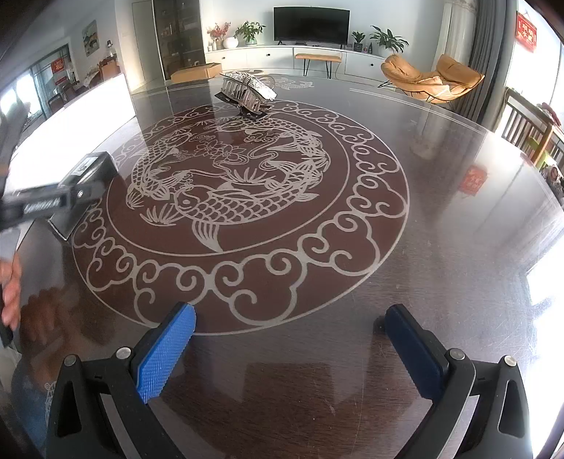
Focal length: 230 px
Please tell me whether point (x=332, y=407) or point (x=175, y=71) is farther from the camera.
A) point (x=175, y=71)
B) point (x=332, y=407)
A) point (x=175, y=71)
how far past point (x=295, y=279) is point (x=258, y=93), depth-wise
A) 5.4 centimetres
B) 2.5 centimetres
C) 11.6 centimetres
C) 11.6 centimetres
I'd like the distance from the camera to point (x=263, y=118).
A) 26.3 centimetres
B) 15.1 centimetres
A) 26.3 centimetres
Of the two, point (x=323, y=392) and point (x=242, y=68), which one is farther back?
A) point (x=242, y=68)
B) point (x=323, y=392)
A) point (x=242, y=68)
